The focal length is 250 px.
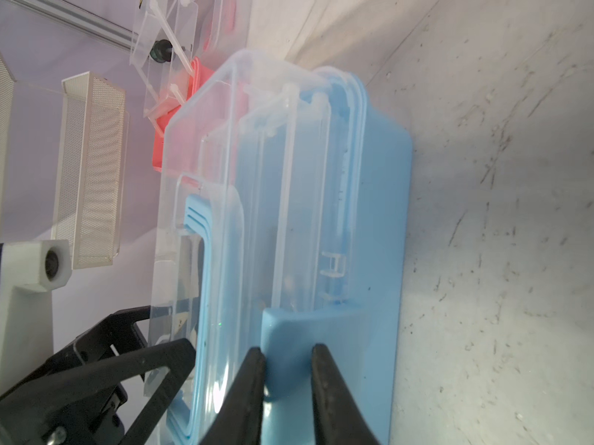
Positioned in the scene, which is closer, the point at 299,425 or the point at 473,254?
the point at 299,425

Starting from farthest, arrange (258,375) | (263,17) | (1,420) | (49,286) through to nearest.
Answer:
(263,17)
(49,286)
(1,420)
(258,375)

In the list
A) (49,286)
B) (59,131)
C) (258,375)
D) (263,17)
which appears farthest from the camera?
(59,131)

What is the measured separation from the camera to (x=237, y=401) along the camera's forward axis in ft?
0.222

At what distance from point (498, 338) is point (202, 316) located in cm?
15.8

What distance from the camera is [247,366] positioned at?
81mm

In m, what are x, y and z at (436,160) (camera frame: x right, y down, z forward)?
(0.088, -0.037, 0.163)

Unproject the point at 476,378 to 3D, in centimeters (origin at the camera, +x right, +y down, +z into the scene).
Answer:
(9.8, 7.9, 14.3)

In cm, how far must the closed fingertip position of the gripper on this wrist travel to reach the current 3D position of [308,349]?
0.9

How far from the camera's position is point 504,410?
133mm

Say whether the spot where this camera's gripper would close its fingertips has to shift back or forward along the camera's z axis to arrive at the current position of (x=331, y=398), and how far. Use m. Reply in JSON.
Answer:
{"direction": "back", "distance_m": 0.027}

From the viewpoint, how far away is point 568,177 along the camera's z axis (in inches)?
4.75

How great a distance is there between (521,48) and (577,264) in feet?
0.342

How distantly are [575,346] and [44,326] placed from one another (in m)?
0.302

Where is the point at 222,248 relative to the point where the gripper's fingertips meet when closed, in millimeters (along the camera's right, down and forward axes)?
(-33, -37, 27)

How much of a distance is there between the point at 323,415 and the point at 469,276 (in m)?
0.122

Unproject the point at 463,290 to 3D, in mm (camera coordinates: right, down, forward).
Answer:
(95, 36, 149)

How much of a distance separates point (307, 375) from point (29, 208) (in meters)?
0.659

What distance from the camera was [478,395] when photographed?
141 mm

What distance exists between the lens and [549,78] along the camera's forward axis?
0.127 metres

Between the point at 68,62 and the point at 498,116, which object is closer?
the point at 498,116

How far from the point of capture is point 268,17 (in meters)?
0.329

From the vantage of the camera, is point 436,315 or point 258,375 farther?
point 436,315

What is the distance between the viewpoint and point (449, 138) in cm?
15.8

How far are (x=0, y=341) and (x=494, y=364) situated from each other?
274mm

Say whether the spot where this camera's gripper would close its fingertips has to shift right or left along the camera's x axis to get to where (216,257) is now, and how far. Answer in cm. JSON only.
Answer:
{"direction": "left", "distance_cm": 3.7}

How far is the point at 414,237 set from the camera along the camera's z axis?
17.1 cm
